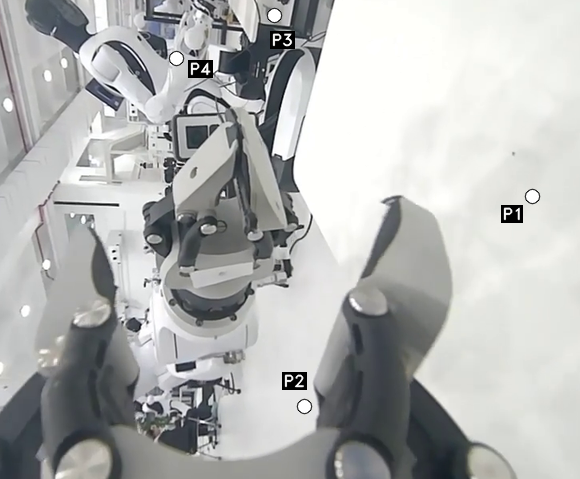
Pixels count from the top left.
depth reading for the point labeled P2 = 2.4 metres
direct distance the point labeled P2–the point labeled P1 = 2.5 metres
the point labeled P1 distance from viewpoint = 0.2 metres
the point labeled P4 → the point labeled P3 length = 1.7 metres
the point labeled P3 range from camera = 2.6 metres
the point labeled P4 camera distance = 1.3 metres
